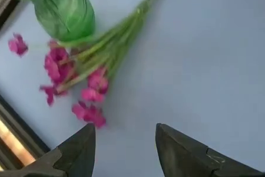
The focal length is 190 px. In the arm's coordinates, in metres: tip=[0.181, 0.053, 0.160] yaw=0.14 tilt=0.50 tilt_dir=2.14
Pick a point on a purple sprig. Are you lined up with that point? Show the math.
Purple sprig: at (95, 94)
Going straight down, the gripper lands at: (143, 123)
Error right in the image ≈ -0.063 m
Error up in the image ≈ 0.039 m
Image right, in the arm's axes = (cos(yaw), sin(yaw)) = (cos(0.14), sin(0.14)) = (0.990, 0.140)
Image up, in the arm's axes = (-sin(yaw), cos(yaw)) = (-0.140, 0.990)
Move = error right × image right + error up × image up = -0.063 × (0.990, 0.140) + 0.039 × (-0.140, 0.990) = (-0.068, 0.030) m
New position = tip + move = (0.181, 0.053) + (-0.068, 0.030) = (0.113, 0.083) m
Distance to move = √((-0.068)² + 0.030²) = 0.074 m
Lined up (within 0.02 m)? 0.074 ≥ 0.02, so no
